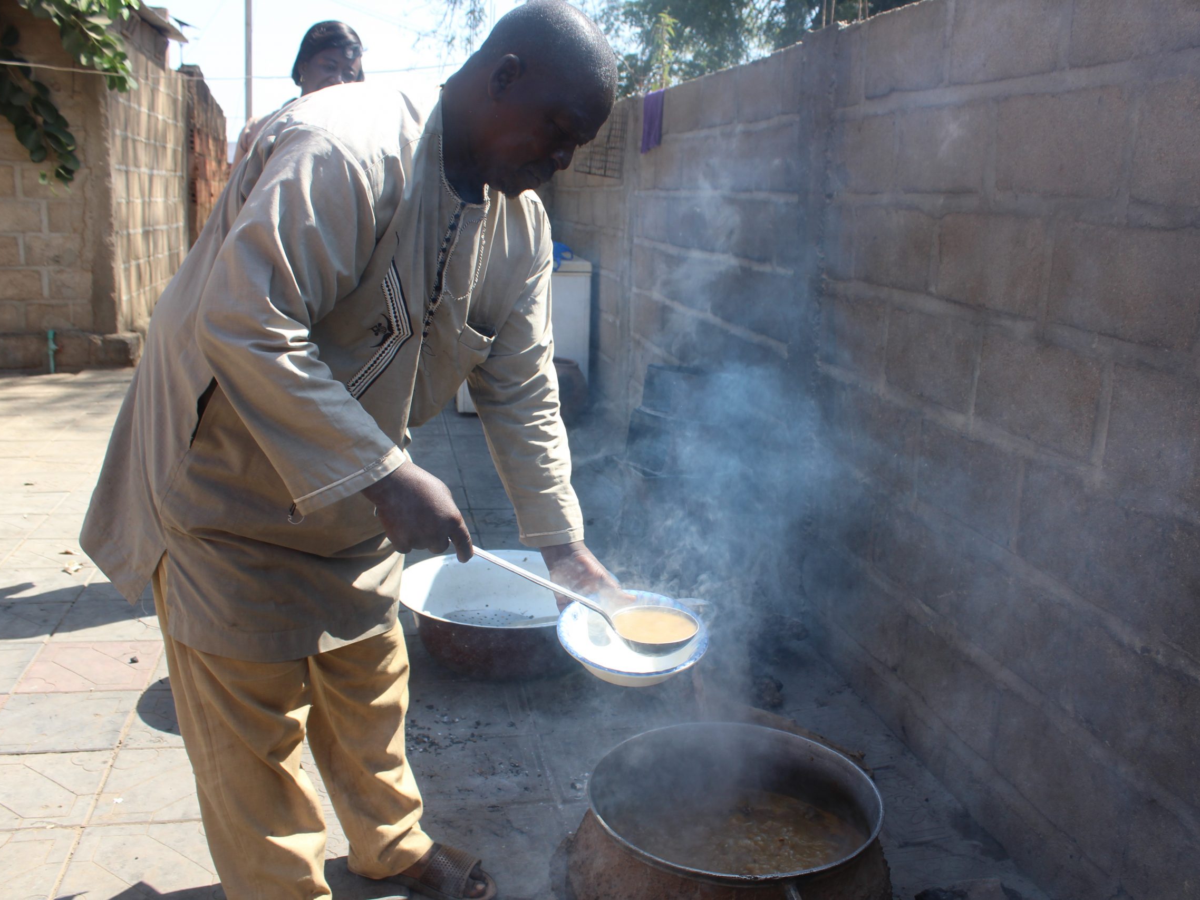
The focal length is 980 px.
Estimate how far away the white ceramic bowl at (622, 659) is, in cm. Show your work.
Edge pixels: (569, 654), (706, 625)
Physical size ~ 32.7 cm
Apparent size = sqrt((706 - 569)**2 + (654 - 625)**2) = 140 px
Distance from the camera = focal length * physical size / apparent size = 980 * 32.7 / 140 = 228.9 cm
